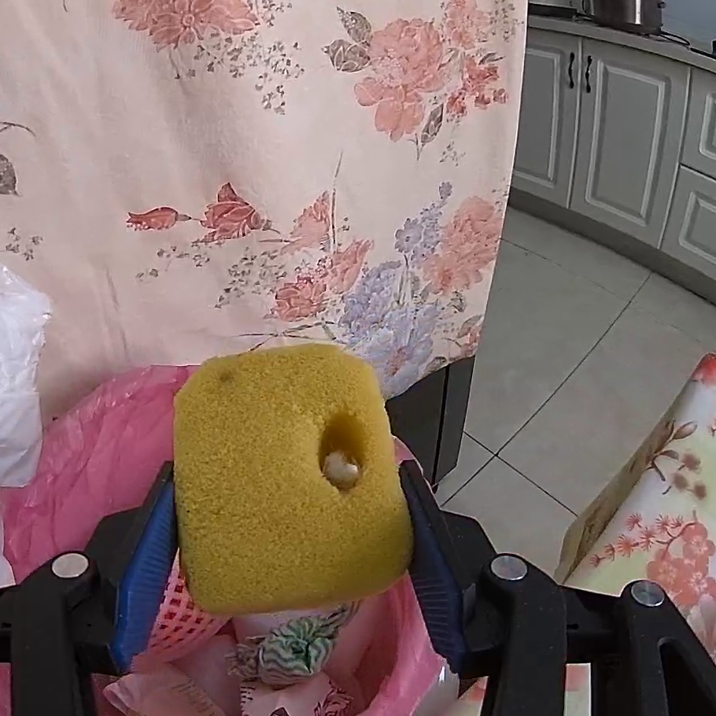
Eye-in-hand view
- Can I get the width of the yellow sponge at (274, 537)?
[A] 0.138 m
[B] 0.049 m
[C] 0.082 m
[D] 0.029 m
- [B] 0.049 m
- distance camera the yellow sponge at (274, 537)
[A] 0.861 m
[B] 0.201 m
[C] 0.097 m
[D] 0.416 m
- [C] 0.097 m
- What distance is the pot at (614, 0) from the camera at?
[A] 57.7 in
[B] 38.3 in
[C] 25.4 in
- [B] 38.3 in
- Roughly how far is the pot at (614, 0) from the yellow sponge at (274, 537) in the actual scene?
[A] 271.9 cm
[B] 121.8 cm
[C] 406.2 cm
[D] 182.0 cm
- [D] 182.0 cm
